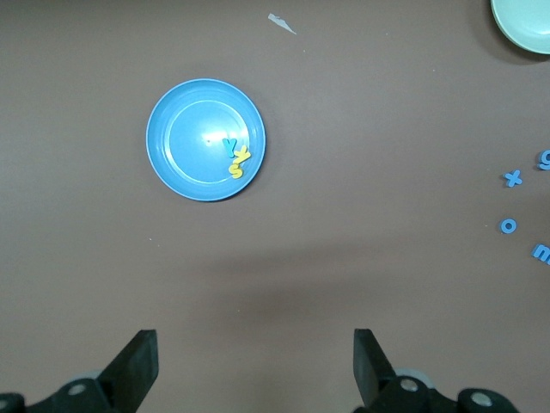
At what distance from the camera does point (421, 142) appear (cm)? 55.8 centimeters.
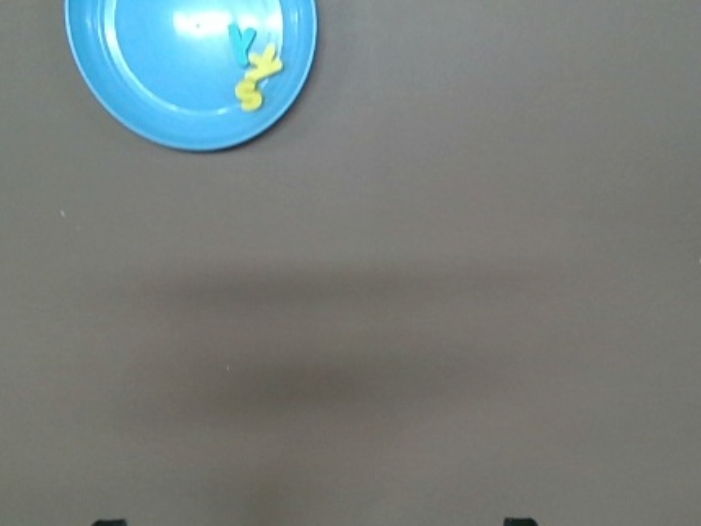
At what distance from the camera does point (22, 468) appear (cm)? 61.9 centimeters.
